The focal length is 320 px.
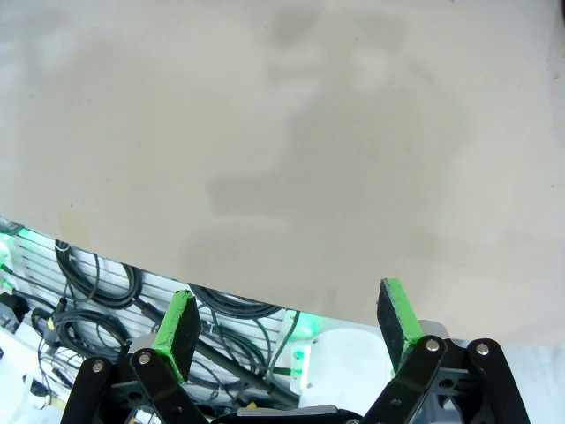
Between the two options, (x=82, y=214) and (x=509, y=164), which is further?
(x=82, y=214)

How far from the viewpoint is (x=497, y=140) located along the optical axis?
0.19 meters

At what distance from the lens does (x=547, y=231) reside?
0.21m

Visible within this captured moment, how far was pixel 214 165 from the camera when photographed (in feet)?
0.74

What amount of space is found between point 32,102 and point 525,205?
43.6 cm

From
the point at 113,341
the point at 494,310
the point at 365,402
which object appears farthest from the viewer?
the point at 113,341

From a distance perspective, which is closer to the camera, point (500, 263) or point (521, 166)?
point (521, 166)

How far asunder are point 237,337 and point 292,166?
40.7 centimetres

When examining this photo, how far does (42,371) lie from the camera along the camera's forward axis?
2.230 feet

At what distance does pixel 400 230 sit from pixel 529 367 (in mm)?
1500

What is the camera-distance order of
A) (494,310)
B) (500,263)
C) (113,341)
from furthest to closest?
1. (113,341)
2. (494,310)
3. (500,263)

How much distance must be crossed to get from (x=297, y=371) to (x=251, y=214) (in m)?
0.35

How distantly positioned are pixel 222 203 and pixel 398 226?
0.13 meters

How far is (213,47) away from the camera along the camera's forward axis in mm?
184

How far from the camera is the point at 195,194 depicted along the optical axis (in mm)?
241

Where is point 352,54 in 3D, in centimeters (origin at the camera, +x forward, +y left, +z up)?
(17.7, -4.3, 10.2)

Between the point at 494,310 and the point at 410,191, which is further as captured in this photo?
the point at 494,310

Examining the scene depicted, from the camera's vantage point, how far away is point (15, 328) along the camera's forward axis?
0.61 metres

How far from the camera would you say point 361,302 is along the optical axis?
27.2 cm

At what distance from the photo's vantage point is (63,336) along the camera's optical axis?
58.5 centimetres

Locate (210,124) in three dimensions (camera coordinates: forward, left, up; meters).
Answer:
(0.211, 0.050, 0.066)

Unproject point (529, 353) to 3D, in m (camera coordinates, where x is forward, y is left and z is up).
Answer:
(1.081, -1.151, -0.627)

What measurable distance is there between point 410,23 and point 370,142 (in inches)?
3.34
